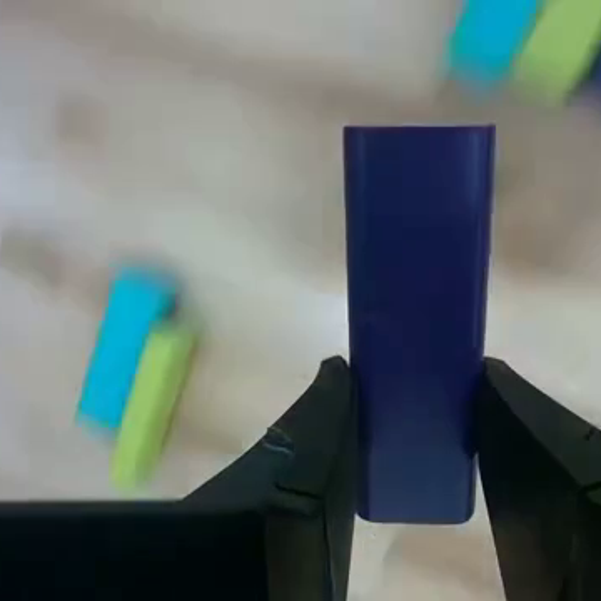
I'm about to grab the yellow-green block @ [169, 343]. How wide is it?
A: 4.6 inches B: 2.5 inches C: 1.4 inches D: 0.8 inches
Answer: D
